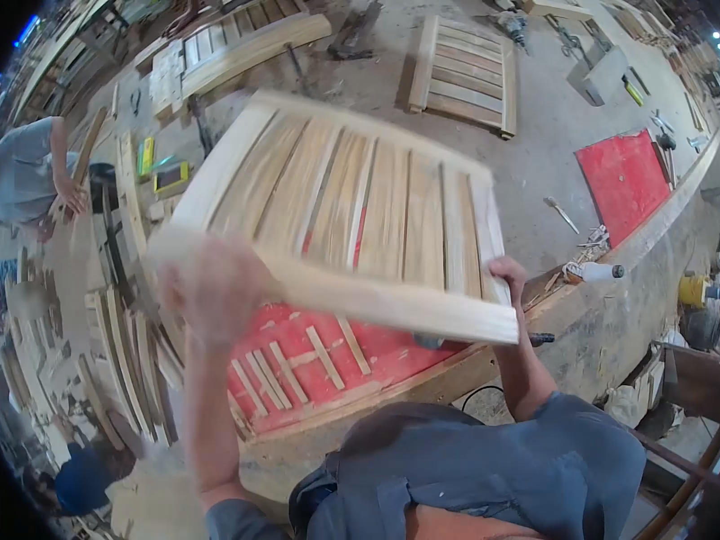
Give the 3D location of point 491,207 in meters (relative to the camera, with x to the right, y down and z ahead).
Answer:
(0.197, -0.094, 0.378)

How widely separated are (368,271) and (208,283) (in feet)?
0.499

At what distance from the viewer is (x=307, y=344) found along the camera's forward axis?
64.3 centimetres

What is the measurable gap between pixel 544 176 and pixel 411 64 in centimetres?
49.2

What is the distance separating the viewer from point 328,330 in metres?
0.642

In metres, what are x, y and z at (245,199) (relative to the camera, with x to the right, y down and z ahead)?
(-0.123, -0.074, 0.271)

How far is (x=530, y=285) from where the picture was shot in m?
0.634

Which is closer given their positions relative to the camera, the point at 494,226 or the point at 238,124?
the point at 238,124

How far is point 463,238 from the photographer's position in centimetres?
33.2

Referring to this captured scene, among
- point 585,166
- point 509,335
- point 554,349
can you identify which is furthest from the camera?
point 554,349

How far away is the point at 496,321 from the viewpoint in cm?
28.9

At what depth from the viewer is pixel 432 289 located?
0.286 m

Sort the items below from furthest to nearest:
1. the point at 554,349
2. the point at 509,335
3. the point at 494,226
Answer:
the point at 554,349 > the point at 494,226 > the point at 509,335

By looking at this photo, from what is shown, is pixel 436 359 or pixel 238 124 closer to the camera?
pixel 238 124

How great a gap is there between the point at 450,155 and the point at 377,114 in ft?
1.025

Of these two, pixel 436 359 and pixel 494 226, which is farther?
pixel 436 359

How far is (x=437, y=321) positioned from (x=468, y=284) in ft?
0.211

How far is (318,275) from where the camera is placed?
257 millimetres

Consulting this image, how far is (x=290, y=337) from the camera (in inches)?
25.37

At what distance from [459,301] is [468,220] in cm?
12.5

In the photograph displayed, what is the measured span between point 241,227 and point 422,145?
298 mm

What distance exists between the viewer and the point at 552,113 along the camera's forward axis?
0.612m

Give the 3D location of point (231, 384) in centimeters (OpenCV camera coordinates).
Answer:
(-35.3, 30.9, 64.7)
